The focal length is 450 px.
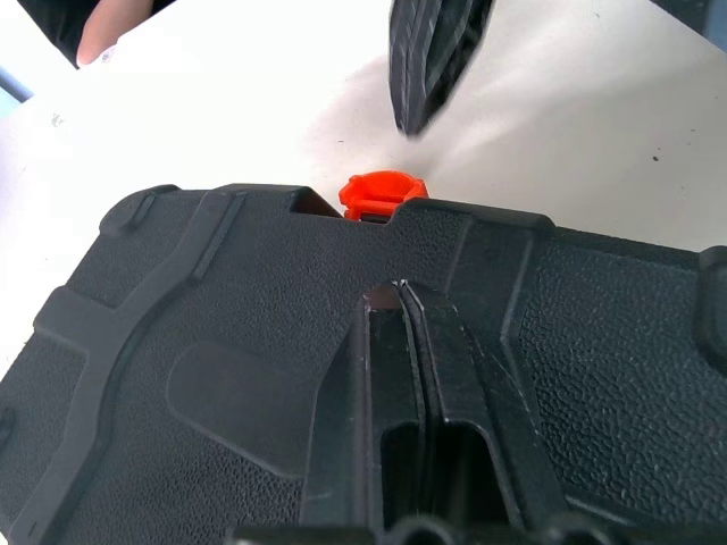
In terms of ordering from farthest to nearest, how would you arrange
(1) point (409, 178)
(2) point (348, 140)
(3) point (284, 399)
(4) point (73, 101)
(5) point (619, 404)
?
1. (4) point (73, 101)
2. (2) point (348, 140)
3. (1) point (409, 178)
4. (3) point (284, 399)
5. (5) point (619, 404)

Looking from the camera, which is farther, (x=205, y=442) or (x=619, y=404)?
(x=205, y=442)

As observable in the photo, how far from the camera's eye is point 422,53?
0.478 feet

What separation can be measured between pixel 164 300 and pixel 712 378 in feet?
0.49

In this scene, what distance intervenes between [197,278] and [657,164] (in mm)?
164

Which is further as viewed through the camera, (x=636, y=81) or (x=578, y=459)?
(x=636, y=81)

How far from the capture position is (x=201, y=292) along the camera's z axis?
0.477ft

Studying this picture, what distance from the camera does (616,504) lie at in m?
0.08

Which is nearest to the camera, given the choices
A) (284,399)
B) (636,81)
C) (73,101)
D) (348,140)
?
(284,399)

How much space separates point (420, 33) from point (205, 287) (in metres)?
0.11

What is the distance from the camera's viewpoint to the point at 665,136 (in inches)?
6.26

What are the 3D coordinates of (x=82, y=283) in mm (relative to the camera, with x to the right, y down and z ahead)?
(-112, 4, 177)

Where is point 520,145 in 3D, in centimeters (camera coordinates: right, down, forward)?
(6.5, -5.3, 18.3)

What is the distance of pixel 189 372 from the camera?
13.0 cm

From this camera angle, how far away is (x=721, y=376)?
0.281 ft

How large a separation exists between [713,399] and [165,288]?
0.15 meters

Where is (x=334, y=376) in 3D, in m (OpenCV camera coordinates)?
(-0.004, 0.015, 0.067)

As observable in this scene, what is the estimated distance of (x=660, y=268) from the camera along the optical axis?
99 millimetres

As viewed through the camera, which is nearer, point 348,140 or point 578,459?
point 578,459

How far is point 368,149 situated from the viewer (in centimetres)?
21.8

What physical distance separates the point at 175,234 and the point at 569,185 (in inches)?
5.82

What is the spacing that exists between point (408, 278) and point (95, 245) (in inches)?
5.65

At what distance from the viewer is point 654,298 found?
0.10 meters
